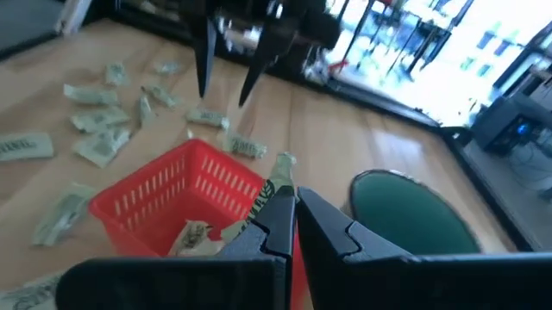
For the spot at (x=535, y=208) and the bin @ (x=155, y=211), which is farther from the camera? Checking the spot at (x=535, y=208) against the bin @ (x=155, y=211), the farther from the camera turns out to be the spot at (x=535, y=208).
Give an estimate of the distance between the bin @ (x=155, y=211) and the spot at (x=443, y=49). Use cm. The bin @ (x=155, y=211) and the spot at (x=443, y=49) are 468 centimeters apart.
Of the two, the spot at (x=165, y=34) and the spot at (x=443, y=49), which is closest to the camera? In the depth comparison of the spot at (x=165, y=34) and the spot at (x=443, y=49), the closer one is the spot at (x=165, y=34).
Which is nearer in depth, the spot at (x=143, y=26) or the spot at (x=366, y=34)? Between the spot at (x=143, y=26) and the spot at (x=366, y=34), the lens is nearest to the spot at (x=143, y=26).
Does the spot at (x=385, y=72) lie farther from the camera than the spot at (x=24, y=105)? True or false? true
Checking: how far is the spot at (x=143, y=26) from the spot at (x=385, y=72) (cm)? Going straight from the spot at (x=143, y=26) to the spot at (x=385, y=72) covers 379 centimeters.
